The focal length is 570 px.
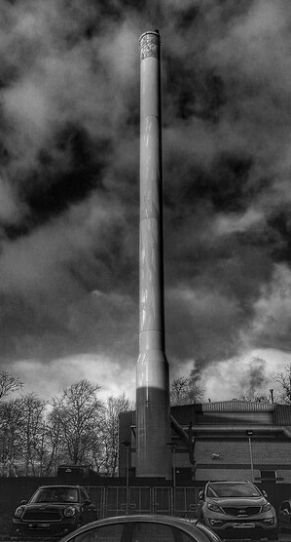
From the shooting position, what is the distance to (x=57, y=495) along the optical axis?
53.1ft

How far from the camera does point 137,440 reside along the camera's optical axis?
115ft

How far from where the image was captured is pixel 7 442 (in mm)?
62758

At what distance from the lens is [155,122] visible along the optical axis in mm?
43221

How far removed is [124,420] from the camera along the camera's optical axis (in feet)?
193

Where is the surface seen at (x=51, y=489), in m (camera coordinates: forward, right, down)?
(16.46, -2.74, 6.34)

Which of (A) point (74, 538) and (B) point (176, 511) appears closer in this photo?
(A) point (74, 538)

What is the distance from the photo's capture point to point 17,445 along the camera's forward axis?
63780 millimetres

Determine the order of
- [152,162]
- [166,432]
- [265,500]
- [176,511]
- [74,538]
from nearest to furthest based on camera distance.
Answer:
1. [74,538]
2. [265,500]
3. [176,511]
4. [166,432]
5. [152,162]

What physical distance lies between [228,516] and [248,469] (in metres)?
29.9

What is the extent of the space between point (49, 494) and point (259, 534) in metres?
6.13

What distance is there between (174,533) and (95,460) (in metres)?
75.7

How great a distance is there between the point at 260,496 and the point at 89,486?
11055mm

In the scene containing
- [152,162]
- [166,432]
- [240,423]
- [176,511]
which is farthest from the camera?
[240,423]

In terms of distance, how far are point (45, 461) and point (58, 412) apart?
983 cm

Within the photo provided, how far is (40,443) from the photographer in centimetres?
7311

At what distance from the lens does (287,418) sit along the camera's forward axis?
58730mm

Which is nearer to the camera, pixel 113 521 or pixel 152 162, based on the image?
pixel 113 521

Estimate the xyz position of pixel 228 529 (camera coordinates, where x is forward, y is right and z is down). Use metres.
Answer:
(13.63, 1.99, 6.23)

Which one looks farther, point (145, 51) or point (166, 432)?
point (145, 51)

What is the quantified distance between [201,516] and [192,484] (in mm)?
13337

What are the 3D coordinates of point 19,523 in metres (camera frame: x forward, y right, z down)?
(14.65, -3.24, 6.52)

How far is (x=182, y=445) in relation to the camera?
153 feet
